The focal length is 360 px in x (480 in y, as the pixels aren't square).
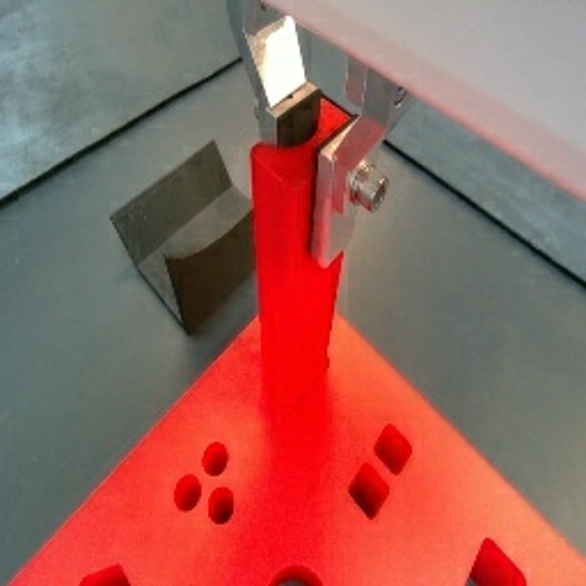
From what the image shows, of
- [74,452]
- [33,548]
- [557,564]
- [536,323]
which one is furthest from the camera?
[536,323]

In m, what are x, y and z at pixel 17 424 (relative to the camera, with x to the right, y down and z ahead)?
(-0.202, 0.073, 0.266)

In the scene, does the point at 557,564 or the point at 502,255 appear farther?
the point at 502,255

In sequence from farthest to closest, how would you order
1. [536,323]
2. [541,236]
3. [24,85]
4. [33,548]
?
1. [24,85]
2. [541,236]
3. [536,323]
4. [33,548]

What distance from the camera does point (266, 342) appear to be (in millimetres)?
194

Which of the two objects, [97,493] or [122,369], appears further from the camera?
[122,369]

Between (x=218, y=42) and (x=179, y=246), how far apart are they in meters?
0.272

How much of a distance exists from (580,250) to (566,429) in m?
0.139

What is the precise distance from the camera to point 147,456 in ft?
0.720

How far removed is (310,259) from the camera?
0.156 metres

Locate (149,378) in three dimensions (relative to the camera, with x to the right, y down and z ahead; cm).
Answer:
(-10.9, 5.0, 28.6)

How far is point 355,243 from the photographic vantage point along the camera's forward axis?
355 mm

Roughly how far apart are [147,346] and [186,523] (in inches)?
5.15

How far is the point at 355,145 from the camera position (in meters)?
0.118

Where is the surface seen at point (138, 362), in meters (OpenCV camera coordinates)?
(-0.120, 0.041, 0.292)

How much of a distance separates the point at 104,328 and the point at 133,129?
216 mm

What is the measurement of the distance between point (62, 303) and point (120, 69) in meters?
0.233

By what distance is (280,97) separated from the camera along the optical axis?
0.124 meters

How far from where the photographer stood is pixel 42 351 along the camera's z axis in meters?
0.294

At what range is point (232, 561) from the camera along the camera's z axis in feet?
0.628

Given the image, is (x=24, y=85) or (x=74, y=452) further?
(x=24, y=85)

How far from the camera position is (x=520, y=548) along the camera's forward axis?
0.631ft

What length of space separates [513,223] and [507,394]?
5.80 inches
